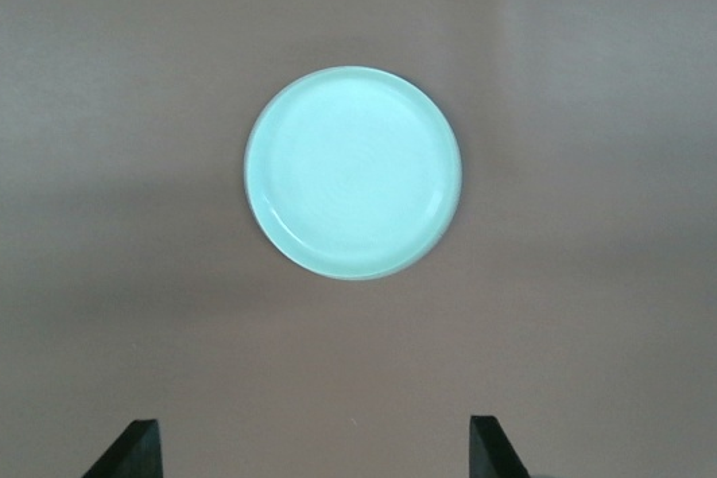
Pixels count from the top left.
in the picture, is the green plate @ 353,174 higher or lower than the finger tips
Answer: Higher.
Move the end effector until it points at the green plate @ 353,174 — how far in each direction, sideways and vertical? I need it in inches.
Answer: 0.5in right and 3.4in up.
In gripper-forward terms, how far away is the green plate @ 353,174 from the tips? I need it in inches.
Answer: Around 12.1in.
